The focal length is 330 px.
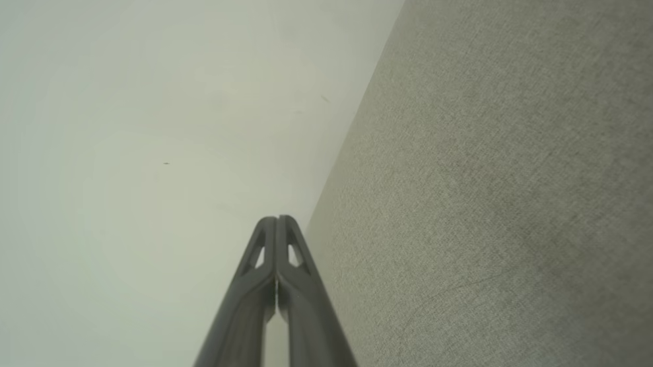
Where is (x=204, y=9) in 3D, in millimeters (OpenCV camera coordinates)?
(-159, -226, 425)

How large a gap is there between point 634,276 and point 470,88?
5.78 inches

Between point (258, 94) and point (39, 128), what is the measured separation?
33.1 centimetres

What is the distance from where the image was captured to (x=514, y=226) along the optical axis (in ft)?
0.574

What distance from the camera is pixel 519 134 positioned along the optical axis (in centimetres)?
18.8

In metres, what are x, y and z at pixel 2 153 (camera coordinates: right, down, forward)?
(-0.493, -0.049, 0.436)

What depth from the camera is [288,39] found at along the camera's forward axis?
1.527 ft

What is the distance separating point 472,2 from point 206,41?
0.330 meters

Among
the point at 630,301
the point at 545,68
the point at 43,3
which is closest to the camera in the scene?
the point at 630,301

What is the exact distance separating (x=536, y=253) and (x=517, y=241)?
0.46 inches

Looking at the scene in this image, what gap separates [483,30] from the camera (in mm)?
237

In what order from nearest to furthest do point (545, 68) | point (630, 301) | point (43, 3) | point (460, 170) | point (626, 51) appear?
point (630, 301) → point (626, 51) → point (545, 68) → point (460, 170) → point (43, 3)

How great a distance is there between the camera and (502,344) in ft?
0.536

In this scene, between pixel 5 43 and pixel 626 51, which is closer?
pixel 626 51

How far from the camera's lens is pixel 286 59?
18.73 inches

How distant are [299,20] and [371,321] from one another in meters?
0.394

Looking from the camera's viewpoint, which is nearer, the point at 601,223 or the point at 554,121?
the point at 601,223

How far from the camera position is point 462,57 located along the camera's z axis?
250mm

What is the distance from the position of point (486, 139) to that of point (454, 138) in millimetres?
29

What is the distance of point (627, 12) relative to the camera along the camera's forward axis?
153 mm

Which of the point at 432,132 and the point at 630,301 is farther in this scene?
the point at 432,132

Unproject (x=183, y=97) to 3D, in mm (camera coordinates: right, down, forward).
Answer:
(-210, -127, 466)

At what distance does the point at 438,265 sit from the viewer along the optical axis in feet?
0.710
